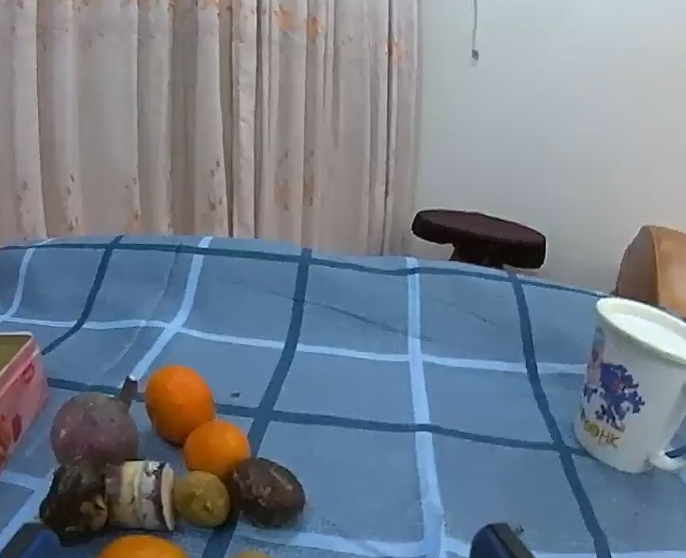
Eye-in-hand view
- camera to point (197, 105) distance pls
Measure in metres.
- 1.415 m
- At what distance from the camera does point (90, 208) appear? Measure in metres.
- 1.247 m
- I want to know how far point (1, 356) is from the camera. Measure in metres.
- 0.297 m
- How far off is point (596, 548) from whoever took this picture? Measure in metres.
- 0.217 m
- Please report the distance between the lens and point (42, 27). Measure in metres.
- 0.977 m
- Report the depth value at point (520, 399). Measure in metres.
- 0.363 m
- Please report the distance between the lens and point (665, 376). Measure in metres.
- 0.260 m
